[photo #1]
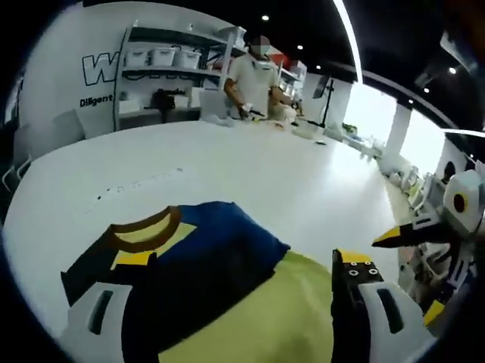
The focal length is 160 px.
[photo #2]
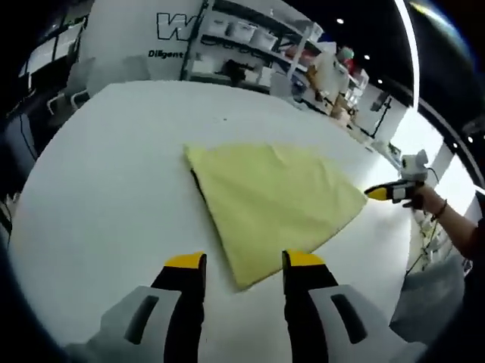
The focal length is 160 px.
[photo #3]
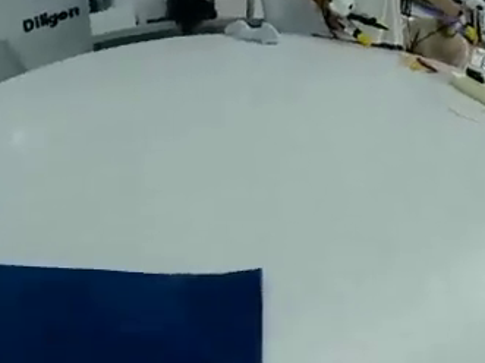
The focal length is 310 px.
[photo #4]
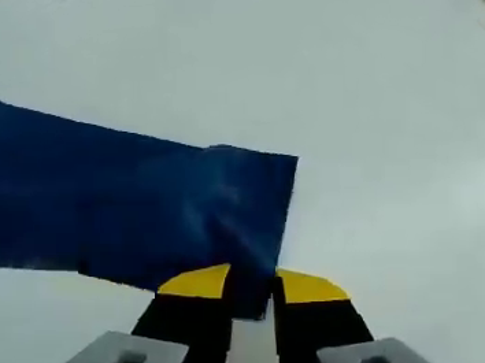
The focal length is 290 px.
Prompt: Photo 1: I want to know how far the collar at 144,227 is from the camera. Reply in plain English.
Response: The collar at 144,227 has a depth from the camera of 216mm.

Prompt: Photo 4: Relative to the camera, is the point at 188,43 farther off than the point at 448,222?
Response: yes

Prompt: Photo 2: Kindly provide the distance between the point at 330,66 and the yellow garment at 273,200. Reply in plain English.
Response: distance from the point at 330,66 to the yellow garment at 273,200 is roughly 1615mm

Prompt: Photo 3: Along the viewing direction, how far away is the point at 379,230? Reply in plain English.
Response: From the look of it, the point at 379,230 is 189mm from the camera.

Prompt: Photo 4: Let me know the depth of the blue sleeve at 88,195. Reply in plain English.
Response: The distance between the lens and the blue sleeve at 88,195 is 136mm.

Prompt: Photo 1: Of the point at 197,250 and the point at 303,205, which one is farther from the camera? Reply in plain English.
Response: Of the pair the point at 303,205 and the point at 197,250, the one farther out is the point at 303,205.

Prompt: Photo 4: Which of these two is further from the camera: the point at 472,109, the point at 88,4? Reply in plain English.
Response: From the camera's viewpoint, the farther of the point at 472,109 and the point at 88,4 is the point at 88,4.

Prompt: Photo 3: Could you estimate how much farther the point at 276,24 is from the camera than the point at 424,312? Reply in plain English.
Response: The depth offset of the point at 276,24 relative to the point at 424,312 is 1506mm.

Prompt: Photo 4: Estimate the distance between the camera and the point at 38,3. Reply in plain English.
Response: The distance from the camera to the point at 38,3 is 251mm.

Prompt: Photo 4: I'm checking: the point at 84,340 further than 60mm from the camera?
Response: yes

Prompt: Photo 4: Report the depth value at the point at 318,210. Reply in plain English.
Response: In camera coordinates, the point at 318,210 has a depth of 152mm.

